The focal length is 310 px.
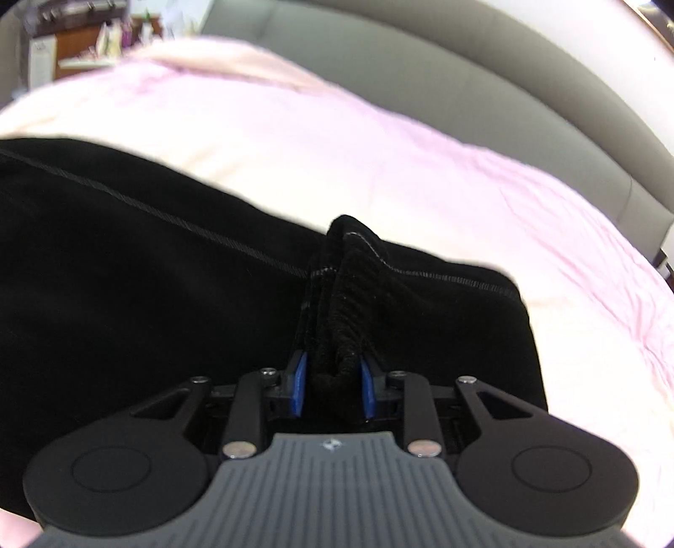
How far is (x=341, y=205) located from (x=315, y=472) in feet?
1.104

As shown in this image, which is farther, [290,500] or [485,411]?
[485,411]

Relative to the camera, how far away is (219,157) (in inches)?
14.23

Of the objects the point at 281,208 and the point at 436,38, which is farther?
the point at 436,38

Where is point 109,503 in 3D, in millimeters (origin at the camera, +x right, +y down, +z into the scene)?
(-39, 38, 33)

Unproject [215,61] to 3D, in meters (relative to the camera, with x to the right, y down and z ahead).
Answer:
(-0.262, -0.482, 0.529)

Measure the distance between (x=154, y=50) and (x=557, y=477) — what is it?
0.920 m

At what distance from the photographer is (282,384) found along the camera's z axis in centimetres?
9.5

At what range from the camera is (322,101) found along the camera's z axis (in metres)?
0.589

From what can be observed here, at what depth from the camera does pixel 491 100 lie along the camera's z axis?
63.7 centimetres

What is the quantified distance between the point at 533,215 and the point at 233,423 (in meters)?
0.626

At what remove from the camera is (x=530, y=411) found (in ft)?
0.214

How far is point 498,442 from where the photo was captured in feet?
0.178

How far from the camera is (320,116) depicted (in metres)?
0.534

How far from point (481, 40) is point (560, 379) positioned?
768mm

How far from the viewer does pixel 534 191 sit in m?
0.553
